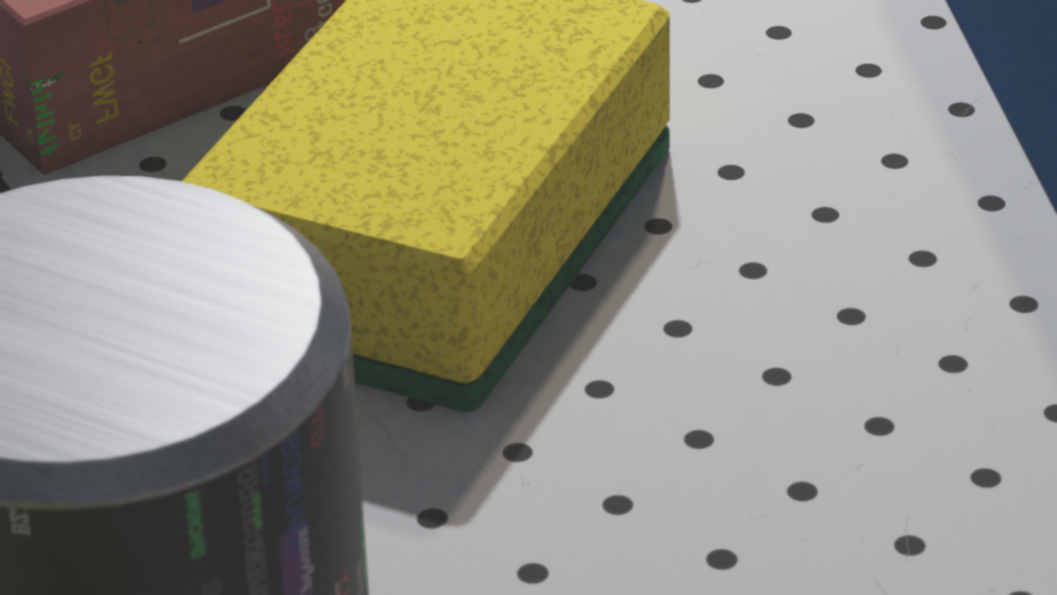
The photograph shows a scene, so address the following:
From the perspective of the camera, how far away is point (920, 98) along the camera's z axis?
0.735 meters

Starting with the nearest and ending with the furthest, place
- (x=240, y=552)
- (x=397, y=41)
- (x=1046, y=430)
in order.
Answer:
(x=240, y=552)
(x=1046, y=430)
(x=397, y=41)

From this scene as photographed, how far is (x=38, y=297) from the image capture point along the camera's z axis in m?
0.505

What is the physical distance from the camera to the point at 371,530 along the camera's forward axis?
24.85 inches

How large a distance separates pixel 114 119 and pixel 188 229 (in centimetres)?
21.1

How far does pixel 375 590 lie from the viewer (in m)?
0.619

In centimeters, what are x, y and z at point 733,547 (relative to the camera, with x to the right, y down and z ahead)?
(3.6, 4.4, 62.5)

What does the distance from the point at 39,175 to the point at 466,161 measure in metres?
0.106

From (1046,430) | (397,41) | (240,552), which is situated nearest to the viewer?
(240,552)

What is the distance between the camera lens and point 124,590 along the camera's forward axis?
0.485m

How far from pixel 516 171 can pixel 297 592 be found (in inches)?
6.70

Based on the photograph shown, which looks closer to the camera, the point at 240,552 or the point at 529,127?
the point at 240,552

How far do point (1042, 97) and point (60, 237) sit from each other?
0.825ft

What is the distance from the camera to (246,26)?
0.733 m

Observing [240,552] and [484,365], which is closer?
[240,552]

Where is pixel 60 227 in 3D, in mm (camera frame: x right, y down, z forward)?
(-68, -10, 518)

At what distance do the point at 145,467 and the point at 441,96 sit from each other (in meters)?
0.213

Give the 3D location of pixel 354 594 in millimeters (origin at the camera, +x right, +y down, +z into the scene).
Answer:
(-25, 43, 522)

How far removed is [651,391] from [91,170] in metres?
0.134

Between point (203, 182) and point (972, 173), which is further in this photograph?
point (972, 173)

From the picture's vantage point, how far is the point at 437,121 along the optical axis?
671mm

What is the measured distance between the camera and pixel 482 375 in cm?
65.6

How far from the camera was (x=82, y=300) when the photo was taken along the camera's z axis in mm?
504
